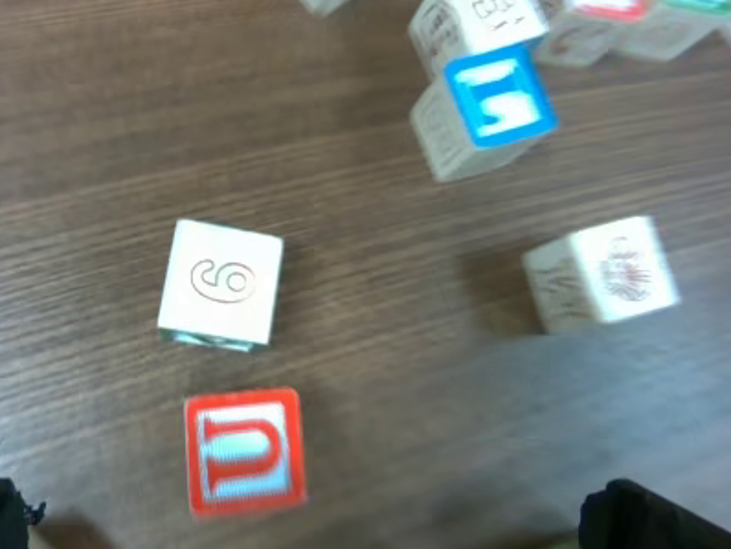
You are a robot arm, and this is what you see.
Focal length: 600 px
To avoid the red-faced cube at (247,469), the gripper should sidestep right.
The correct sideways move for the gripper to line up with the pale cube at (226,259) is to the left.
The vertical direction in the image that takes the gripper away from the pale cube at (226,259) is down.
